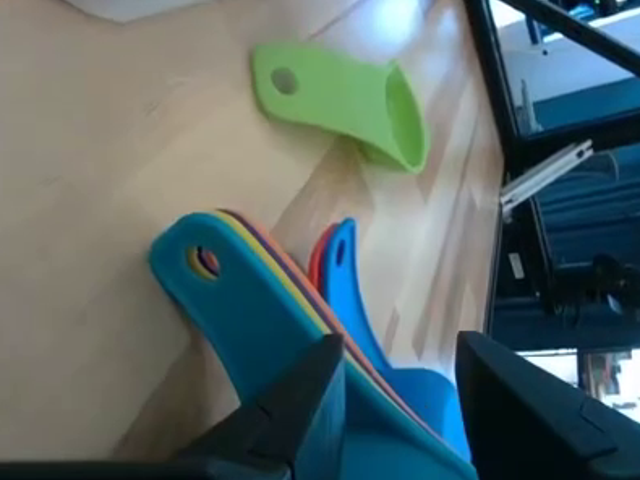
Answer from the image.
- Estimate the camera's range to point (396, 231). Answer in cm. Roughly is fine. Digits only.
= 31
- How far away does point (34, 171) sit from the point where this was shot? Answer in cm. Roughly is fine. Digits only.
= 10
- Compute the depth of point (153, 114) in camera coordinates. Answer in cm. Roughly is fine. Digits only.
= 14
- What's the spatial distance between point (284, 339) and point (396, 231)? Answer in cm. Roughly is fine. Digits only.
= 20
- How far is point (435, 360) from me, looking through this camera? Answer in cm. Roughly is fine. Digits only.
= 34
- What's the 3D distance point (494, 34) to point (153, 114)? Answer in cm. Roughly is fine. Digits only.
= 62
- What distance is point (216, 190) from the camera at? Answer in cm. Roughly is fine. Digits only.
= 16
